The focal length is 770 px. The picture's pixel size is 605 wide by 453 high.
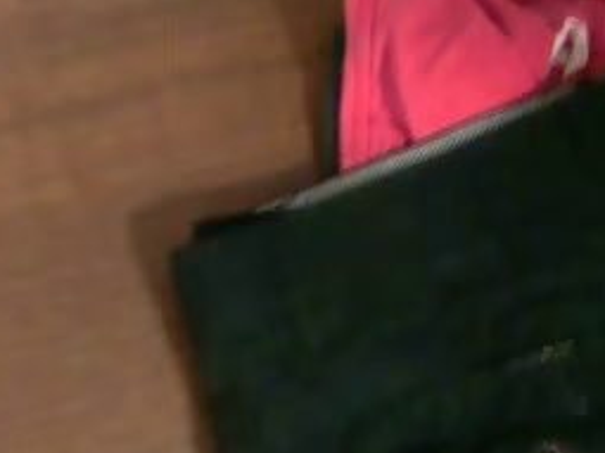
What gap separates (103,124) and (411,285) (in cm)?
16.2

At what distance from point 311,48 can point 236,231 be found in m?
0.127

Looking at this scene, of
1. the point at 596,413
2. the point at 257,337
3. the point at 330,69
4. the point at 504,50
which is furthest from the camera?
the point at 330,69

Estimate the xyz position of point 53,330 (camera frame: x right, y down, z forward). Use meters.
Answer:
(-0.109, 0.046, 0.327)

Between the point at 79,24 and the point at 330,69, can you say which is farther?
the point at 330,69

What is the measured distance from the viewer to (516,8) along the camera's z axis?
38.3 centimetres

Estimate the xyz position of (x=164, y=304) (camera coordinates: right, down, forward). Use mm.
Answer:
(-63, 35, 345)

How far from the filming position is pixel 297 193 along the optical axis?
383mm

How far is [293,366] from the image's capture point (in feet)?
1.078

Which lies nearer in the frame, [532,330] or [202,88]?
[532,330]

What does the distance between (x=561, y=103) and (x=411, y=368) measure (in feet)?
0.468

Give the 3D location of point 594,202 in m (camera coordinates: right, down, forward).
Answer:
(0.128, -0.011, 0.375)

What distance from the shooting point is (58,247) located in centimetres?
33.9

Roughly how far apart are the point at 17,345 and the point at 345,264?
14.7cm

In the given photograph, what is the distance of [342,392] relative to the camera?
1.093ft

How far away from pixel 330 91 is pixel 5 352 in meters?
0.207

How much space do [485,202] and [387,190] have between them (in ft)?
0.141

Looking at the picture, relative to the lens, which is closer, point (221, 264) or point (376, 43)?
point (221, 264)

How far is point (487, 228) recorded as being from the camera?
36.5cm

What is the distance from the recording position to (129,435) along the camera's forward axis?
323mm

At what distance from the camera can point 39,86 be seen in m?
0.361

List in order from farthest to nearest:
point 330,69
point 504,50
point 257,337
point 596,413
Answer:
point 330,69
point 504,50
point 596,413
point 257,337

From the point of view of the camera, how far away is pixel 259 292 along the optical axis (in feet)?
1.085
